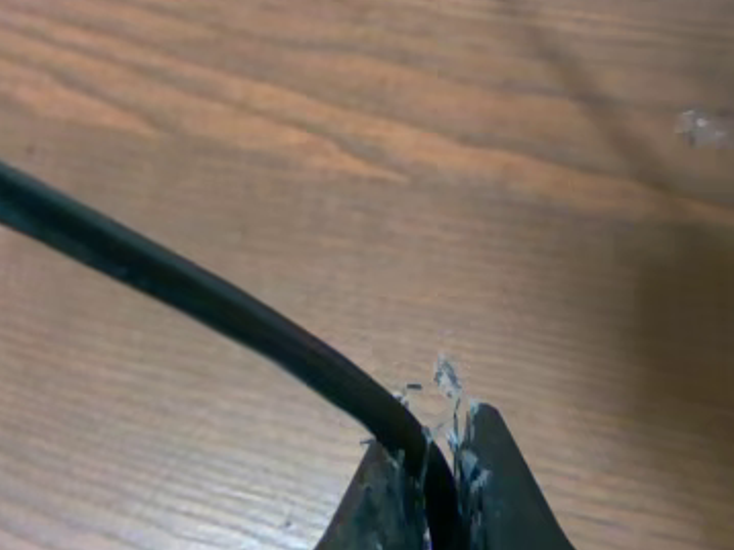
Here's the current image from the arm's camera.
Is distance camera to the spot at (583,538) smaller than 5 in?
no
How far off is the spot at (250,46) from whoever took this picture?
approx. 11.2 in
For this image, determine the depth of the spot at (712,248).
approx. 9.0 in
